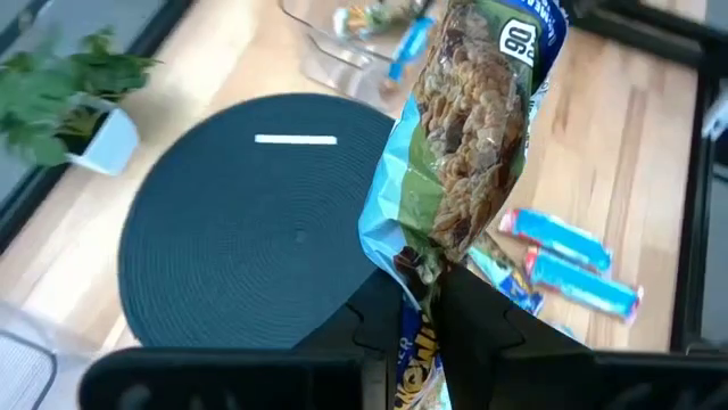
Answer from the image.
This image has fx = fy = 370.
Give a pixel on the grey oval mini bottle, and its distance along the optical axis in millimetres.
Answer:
Grey oval mini bottle not found.
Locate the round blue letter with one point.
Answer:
Not in this picture.
